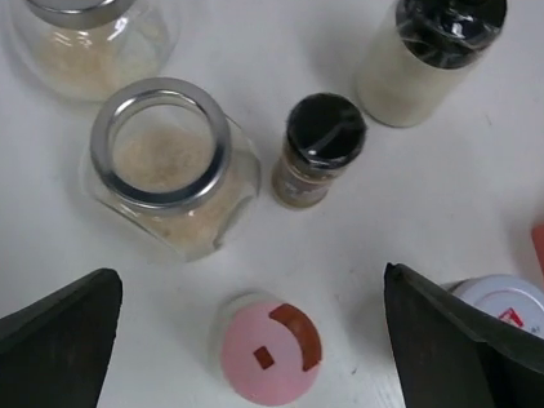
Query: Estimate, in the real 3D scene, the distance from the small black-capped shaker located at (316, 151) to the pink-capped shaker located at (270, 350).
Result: About 9.7 cm apart.
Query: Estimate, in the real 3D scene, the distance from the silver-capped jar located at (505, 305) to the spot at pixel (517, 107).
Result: About 19.5 cm apart.
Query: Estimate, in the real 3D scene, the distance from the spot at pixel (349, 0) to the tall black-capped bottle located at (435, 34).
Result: About 14.1 cm apart.
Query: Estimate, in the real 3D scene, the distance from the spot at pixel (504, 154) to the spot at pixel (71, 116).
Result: About 31.2 cm apart.
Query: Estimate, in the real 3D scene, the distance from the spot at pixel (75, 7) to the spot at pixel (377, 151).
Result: About 21.5 cm apart.
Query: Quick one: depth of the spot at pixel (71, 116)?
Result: Depth: 35.2 cm.
